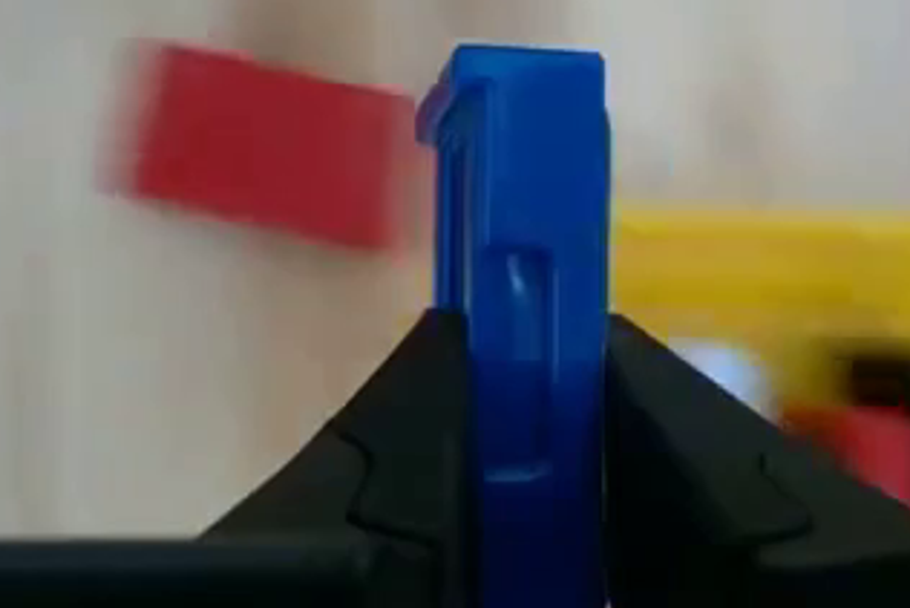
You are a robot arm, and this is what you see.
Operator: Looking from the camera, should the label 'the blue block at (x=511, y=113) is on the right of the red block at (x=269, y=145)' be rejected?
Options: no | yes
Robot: no
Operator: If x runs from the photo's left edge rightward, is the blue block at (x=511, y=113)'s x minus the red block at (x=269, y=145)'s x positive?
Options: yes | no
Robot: yes
